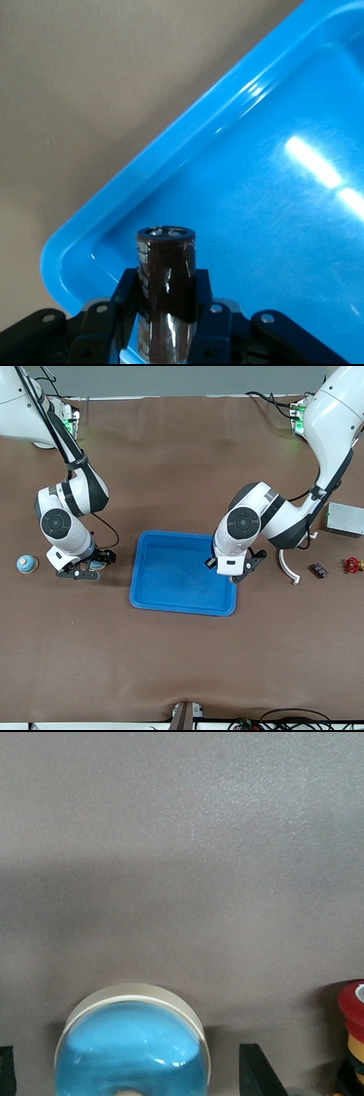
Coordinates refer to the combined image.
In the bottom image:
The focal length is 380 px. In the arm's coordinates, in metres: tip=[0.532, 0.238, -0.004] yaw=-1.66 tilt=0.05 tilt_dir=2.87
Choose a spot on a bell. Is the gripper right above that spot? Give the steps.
Bell: at (131, 1074)
Spot straight below the gripper: (126, 1051)
Gap right in the image ≈ 0.004 m
Gap up in the image ≈ 0.008 m, after correcting for the viewing angle (in raw pixels, the point is below the landing spot)
Image right, in the arm's axes = (cos(yaw), sin(yaw)) = (cos(-1.66), sin(-1.66)) = (-0.089, -0.996)
Image up, in the arm's axes = (-sin(yaw), cos(yaw)) = (0.996, -0.089)
Move = gap right × image right + gap up × image up = 0.004 × (-0.089, -0.996) + 0.008 × (0.996, -0.089) = (0.008, -0.005) m
Target = tip + move = (0.532, 0.238) + (0.008, -0.005) = (0.540, 0.233) m
Length of the move = √(0.008² + (-0.005)²) = 0.009 m
Lined up (within 0.02 m)? 0.009 < 0.02, so yes
